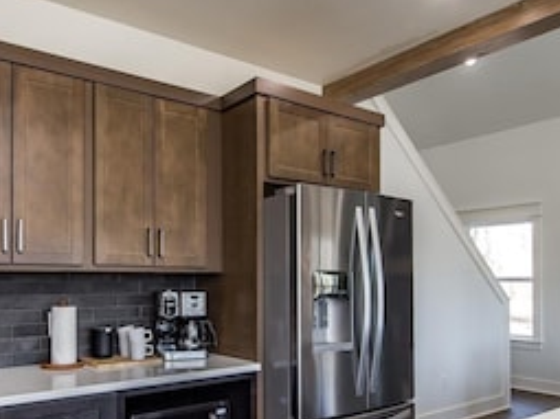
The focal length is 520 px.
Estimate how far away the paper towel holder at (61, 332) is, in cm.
249.8
